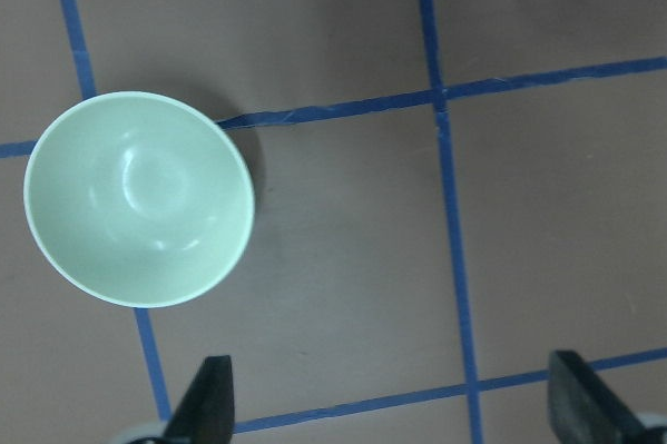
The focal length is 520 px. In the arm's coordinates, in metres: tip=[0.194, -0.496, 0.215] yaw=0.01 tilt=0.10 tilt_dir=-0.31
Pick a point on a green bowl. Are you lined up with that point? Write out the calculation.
Green bowl: pixel (139, 198)
Going straight down, the gripper lands at: (338, 213)
Gap right in the image ≈ -0.138 m
Gap up in the image ≈ 0.018 m
Image right, in the arm's axes = (cos(yaw), sin(yaw)) = (cos(0.01), sin(0.01)) = (1.000, 0.010)
Image up, in the arm's axes = (-sin(yaw), cos(yaw)) = (-0.010, 1.000)
Move = gap right · image right + gap up · image up = -0.138 · (1.000, 0.010) + 0.018 · (-0.010, 1.000) = (-0.138, 0.017) m
Target = tip + move = (0.194, -0.496) + (-0.138, 0.017) = (0.056, -0.479) m
Distance to move = √((-0.138)² + 0.017²) = 0.139 m
Lined up (within 0.02 m)? 0.139 ≥ 0.02, so no
